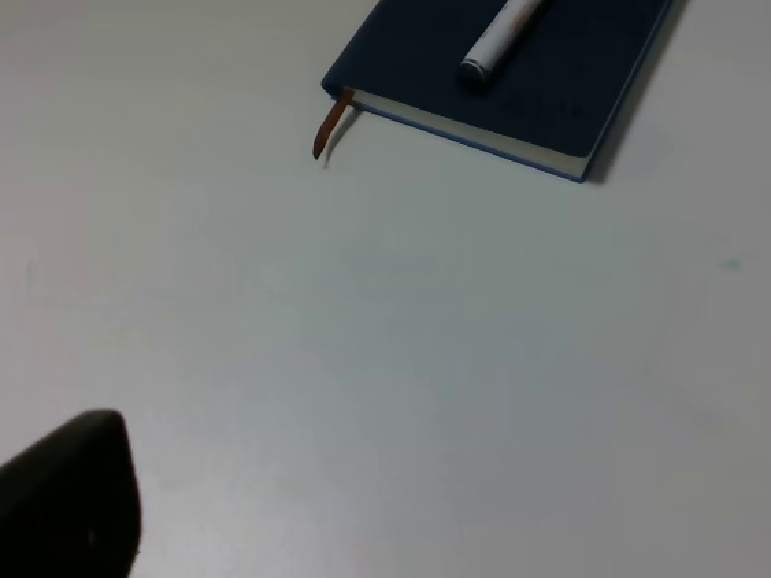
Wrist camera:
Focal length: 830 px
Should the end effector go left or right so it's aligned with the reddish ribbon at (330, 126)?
Left
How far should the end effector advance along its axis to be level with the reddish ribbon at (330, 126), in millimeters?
323 millimeters
